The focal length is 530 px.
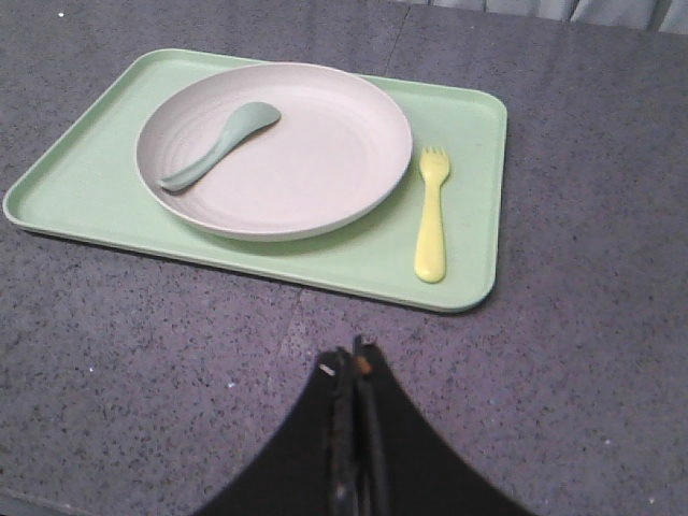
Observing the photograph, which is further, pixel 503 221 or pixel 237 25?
pixel 237 25

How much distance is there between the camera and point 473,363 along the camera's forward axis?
1.098 ft

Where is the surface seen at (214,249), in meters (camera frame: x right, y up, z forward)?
(-0.094, -0.003, 0.394)

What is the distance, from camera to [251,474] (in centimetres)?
7.0

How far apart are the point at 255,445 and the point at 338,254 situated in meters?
0.147

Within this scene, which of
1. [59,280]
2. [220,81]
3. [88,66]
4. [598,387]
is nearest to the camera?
[598,387]

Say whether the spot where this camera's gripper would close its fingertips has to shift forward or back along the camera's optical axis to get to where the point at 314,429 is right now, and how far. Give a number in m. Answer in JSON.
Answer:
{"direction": "back", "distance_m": 0.036}

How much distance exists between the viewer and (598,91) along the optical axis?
540 millimetres

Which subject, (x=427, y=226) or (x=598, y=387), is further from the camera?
(x=427, y=226)

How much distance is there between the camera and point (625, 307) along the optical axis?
1.191 feet

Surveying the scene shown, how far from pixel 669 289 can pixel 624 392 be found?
9.7cm

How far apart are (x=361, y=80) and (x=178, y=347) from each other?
0.292 m

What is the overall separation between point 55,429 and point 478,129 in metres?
0.407

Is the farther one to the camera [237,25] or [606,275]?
[237,25]

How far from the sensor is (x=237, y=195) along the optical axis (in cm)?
43.2

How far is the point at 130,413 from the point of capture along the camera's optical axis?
0.313 meters

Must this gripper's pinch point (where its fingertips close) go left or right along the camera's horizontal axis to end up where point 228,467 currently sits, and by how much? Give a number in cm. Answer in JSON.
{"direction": "left", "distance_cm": 6.4}

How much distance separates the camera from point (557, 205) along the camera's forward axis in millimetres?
430

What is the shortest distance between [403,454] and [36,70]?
0.625 meters

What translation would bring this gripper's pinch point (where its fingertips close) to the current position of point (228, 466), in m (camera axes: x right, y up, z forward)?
(-0.064, -0.089, 0.176)

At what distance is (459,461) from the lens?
0.239ft

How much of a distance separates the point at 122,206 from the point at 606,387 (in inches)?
14.52

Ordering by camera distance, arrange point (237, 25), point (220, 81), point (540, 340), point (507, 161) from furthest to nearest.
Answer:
point (237, 25) → point (220, 81) → point (507, 161) → point (540, 340)

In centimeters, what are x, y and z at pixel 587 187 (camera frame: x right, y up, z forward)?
(20.5, 4.8, 44.3)

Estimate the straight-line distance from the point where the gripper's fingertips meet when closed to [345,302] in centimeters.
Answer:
24.9

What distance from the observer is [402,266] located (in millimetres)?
384

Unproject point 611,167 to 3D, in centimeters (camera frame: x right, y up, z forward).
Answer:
(23.4, 6.8, 46.1)
